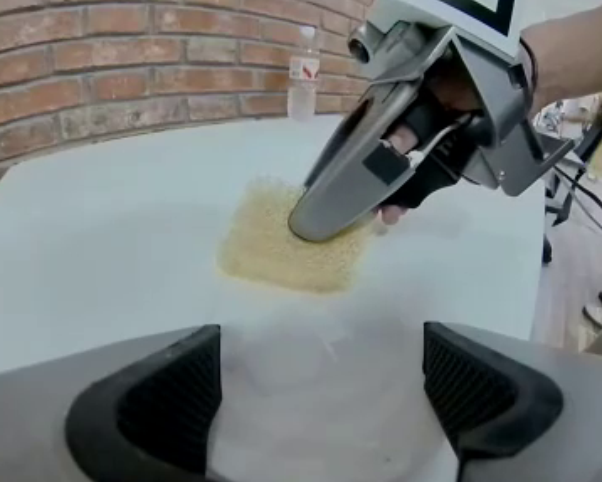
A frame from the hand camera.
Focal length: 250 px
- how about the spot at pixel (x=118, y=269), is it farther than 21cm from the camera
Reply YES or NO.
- NO
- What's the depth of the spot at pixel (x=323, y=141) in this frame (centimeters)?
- Somewhere near 44cm.
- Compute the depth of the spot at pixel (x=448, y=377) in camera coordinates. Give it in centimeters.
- Its depth is about 7cm.
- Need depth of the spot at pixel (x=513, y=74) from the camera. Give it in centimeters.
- Maybe 7cm.
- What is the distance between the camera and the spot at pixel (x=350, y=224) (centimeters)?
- Its depth is about 15cm.
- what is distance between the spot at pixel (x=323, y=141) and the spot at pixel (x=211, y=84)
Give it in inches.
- Close to 11in.
